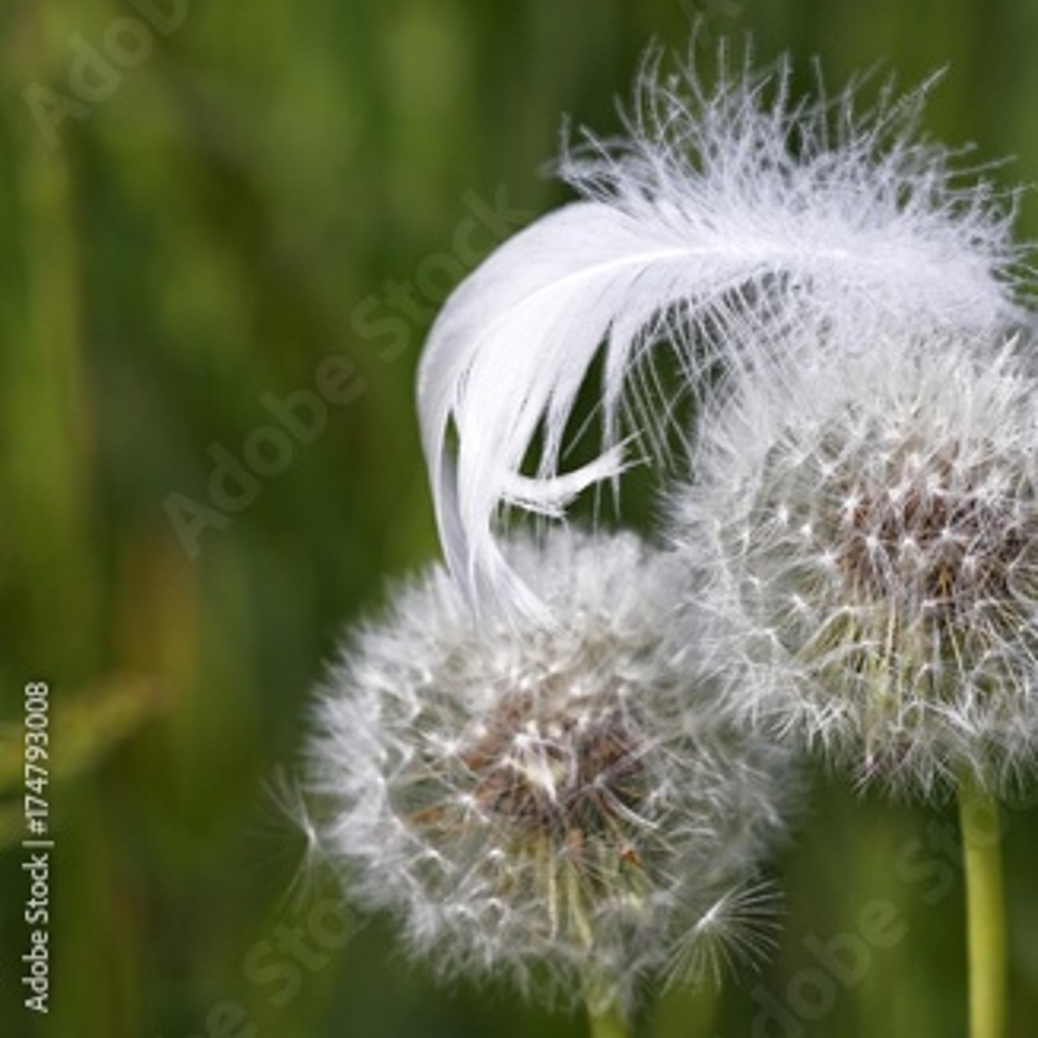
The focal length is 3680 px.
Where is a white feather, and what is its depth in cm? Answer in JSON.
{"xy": [687, 277], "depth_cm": 29.3}
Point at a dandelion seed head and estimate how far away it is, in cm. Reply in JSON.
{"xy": [947, 553], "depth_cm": 29.4}
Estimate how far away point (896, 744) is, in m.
0.292
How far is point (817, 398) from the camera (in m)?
0.301
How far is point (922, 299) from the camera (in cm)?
29.8
